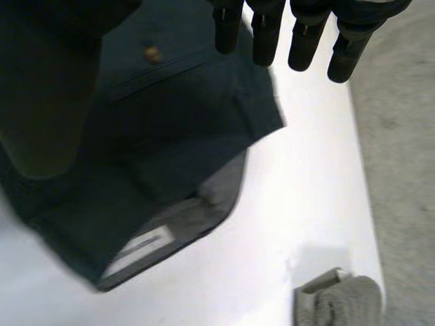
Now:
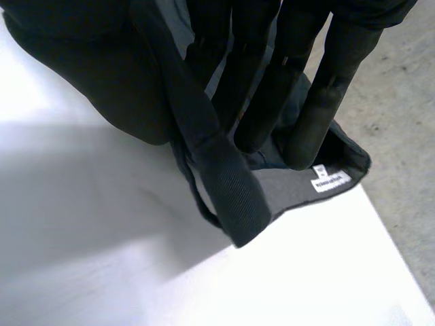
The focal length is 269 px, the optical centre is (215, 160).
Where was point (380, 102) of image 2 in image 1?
[404, 100]
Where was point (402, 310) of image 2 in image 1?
[349, 256]
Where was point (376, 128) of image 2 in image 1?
[392, 123]
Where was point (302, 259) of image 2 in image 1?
[282, 200]
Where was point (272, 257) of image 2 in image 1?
[262, 193]
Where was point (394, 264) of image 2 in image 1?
[361, 229]
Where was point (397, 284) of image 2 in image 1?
[356, 241]
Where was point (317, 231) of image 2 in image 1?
[302, 187]
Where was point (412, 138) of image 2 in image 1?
[418, 138]
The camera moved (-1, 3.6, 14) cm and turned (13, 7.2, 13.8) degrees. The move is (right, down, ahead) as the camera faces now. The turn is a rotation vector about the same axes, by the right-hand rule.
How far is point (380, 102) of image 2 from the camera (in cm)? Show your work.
In image 1: (404, 100)
Lens distortion: small
With the camera's turn undone = (404, 100) rotated by (-13, -7.2, -13.8) degrees = (341, 129)
Shift in x = 341 − 380 = -39 px
Pixels from centre = 341 − 215 = 126 px
Depth = (focal length × move right − pixels from centre × move ahead) ÷ shift = (269 × (-1) − 126 × 14) ÷ (-39) = (-269 − 1764) ÷ (-39) = -2033 ÷ (-39) = 52.1 cm
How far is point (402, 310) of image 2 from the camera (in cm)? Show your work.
In image 1: (349, 256)
Lens distortion: small
With the camera's turn undone = (349, 256) rotated by (-13, -7.2, -13.8) degrees = (347, 289)
Shift in x = 347 − 402 = -55 px
Pixels from centre = 347 − 215 = 132 px
Depth = (focal length × move right − pixels from centre × move ahead) ÷ shift = (269 × (-1) − 132 × 14) ÷ (-55) = (-269 − 1848) ÷ (-55) = -2117 ÷ (-55) = 38.5 cm
